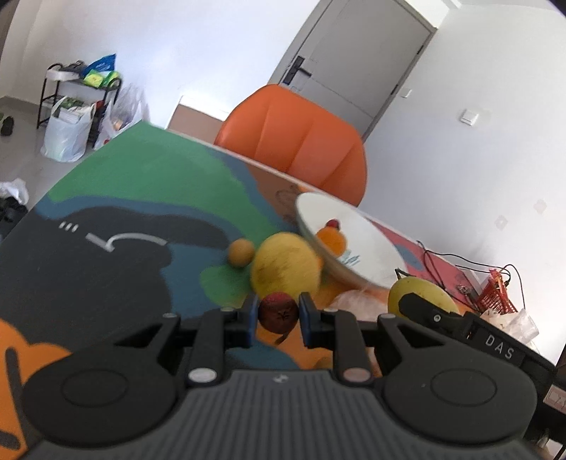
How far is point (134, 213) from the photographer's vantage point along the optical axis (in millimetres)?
236

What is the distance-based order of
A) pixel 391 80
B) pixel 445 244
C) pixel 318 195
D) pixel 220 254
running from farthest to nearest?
pixel 391 80, pixel 445 244, pixel 318 195, pixel 220 254

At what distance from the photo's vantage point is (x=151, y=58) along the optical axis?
134.6 centimetres

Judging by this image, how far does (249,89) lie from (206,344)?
1.874 meters

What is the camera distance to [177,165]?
0.352 m

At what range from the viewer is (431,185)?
121.4 centimetres

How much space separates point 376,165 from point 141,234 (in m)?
1.765

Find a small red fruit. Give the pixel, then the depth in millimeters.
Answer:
(277, 314), 131 millimeters

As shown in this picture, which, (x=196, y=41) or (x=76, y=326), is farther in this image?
(x=196, y=41)

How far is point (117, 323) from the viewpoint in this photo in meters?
0.147

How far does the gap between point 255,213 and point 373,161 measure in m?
1.644

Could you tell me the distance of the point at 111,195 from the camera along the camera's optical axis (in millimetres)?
234

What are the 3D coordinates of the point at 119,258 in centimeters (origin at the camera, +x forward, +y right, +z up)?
(18.7, -13.2, -1.9)

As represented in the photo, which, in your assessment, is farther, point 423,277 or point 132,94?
point 132,94

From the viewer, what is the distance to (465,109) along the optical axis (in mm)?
1063

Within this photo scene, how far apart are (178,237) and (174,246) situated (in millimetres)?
15

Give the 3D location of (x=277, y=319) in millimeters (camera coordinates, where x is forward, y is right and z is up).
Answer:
(131, -1, -43)

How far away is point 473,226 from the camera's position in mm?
920
